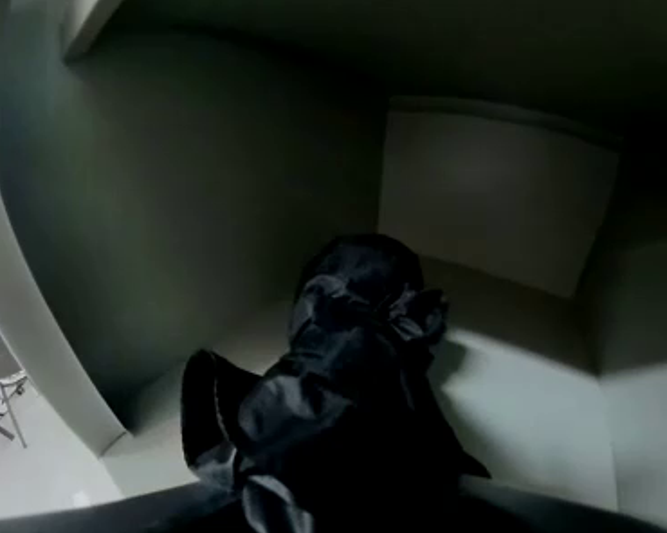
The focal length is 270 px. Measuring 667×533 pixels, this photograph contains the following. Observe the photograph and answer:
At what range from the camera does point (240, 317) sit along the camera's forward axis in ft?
0.717

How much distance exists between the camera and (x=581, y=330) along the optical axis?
21.7 centimetres

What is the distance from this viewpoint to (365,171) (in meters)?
0.341

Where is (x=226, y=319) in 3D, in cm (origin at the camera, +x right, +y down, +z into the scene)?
(-8.6, 4.0, 20.5)

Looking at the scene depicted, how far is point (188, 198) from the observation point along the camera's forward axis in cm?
16.2

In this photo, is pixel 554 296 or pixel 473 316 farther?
pixel 554 296

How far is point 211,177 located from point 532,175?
325 mm

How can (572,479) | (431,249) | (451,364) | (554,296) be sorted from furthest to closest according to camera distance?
(431,249)
(554,296)
(451,364)
(572,479)

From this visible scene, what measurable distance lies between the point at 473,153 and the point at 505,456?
323 mm

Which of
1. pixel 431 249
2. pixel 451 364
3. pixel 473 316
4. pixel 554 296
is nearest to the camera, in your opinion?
pixel 451 364

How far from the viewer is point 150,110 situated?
129 millimetres

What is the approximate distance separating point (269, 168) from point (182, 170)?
0.073 m

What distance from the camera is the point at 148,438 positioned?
4.34 inches

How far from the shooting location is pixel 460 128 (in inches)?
12.23

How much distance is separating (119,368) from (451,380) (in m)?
0.216

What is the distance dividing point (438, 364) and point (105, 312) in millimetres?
216

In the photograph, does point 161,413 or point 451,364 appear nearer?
point 161,413

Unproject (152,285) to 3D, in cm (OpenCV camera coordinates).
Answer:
(-11.0, 0.7, 15.0)

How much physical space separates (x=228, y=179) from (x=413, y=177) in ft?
0.839

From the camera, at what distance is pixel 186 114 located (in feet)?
0.484

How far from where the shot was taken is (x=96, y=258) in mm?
120

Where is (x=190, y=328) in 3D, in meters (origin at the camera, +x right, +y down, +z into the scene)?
(-0.103, 0.040, 0.178)
